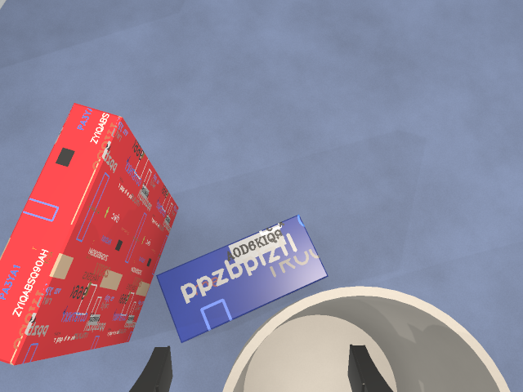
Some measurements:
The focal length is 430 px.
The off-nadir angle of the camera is 16°.
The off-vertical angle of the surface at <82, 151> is 90°.
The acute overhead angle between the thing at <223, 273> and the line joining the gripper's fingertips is 23°.
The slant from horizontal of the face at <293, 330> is 0°.
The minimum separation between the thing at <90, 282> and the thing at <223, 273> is 0.6 centimeters.
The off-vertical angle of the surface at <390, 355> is 9°.
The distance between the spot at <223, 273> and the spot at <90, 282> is 9.5 centimeters.
